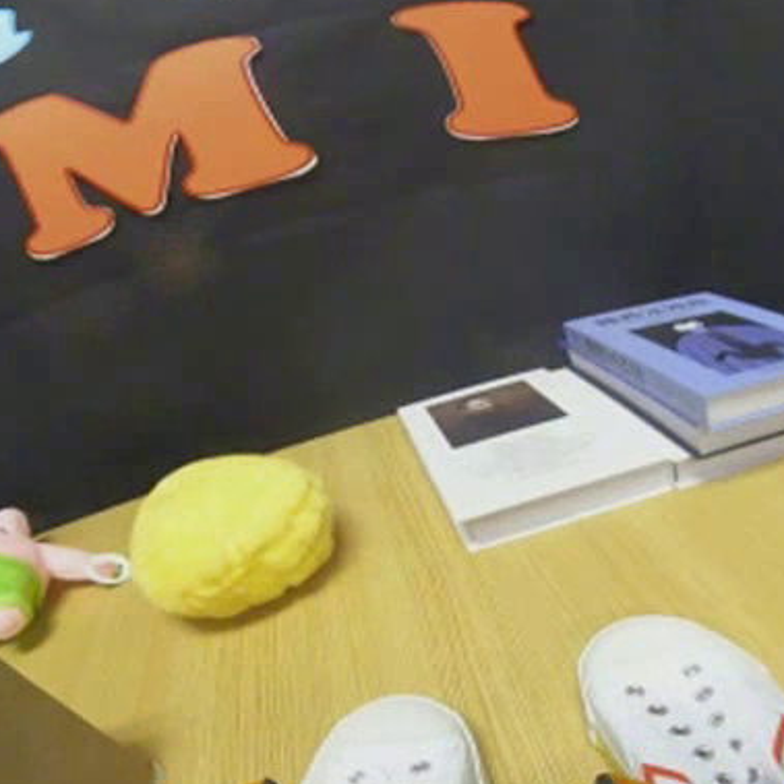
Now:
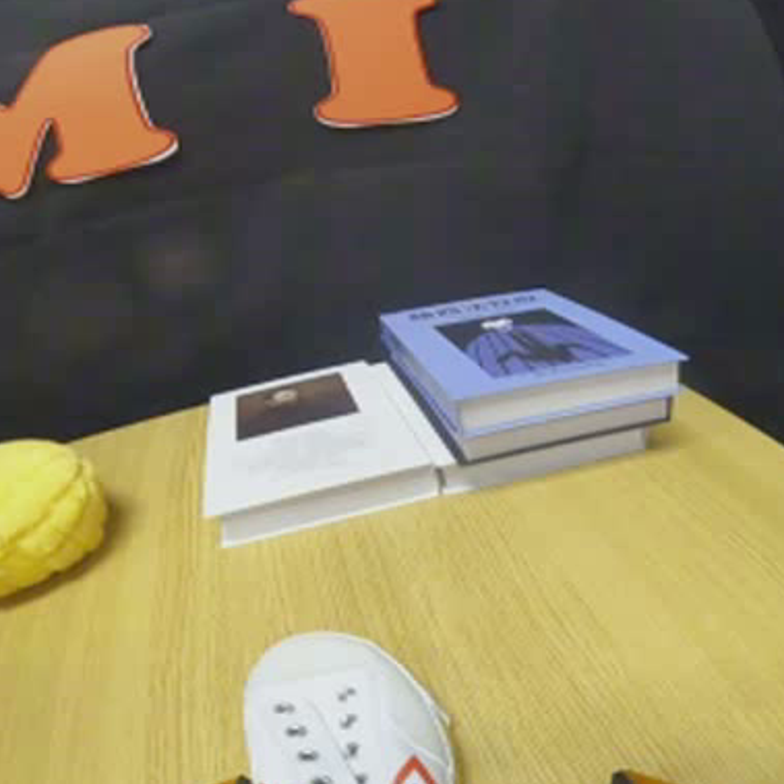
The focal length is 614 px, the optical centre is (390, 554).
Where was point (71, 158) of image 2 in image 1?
[207, 172]
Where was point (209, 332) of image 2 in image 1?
[368, 346]
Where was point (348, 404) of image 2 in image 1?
[551, 409]
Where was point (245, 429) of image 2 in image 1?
[454, 437]
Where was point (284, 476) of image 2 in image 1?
[524, 478]
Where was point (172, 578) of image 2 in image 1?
[425, 584]
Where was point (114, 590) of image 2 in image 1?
[363, 601]
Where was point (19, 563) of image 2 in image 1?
[261, 579]
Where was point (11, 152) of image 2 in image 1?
[140, 166]
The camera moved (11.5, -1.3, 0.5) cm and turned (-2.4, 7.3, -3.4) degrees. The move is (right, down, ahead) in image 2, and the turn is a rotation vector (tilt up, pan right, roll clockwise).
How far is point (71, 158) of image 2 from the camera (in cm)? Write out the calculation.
Same point in image 1: (207, 172)
Lens distortion: too large to triangulate
Estimated depth: about 49.1 cm
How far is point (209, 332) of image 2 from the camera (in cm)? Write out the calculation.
Same point in image 1: (368, 346)
Lens distortion: too large to triangulate
Estimated depth: about 64.5 cm
